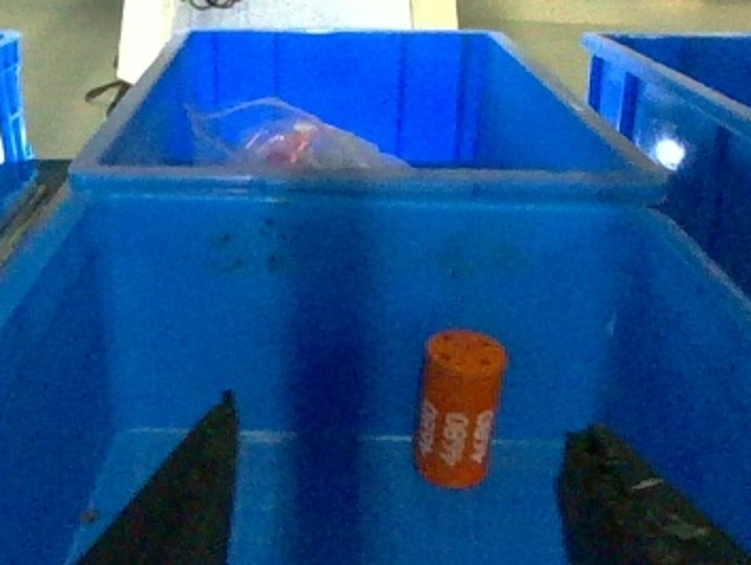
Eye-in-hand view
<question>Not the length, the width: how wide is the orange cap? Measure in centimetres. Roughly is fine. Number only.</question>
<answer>4</answer>
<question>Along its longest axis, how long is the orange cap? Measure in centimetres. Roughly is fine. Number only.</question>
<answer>9</answer>
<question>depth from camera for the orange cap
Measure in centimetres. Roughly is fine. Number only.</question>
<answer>46</answer>
